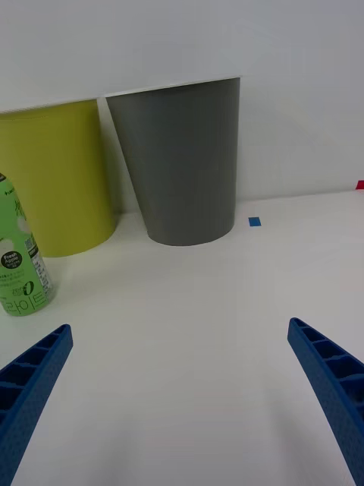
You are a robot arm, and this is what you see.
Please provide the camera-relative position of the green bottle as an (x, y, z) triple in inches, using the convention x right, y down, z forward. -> (-7.2, 1.8, 13.7)
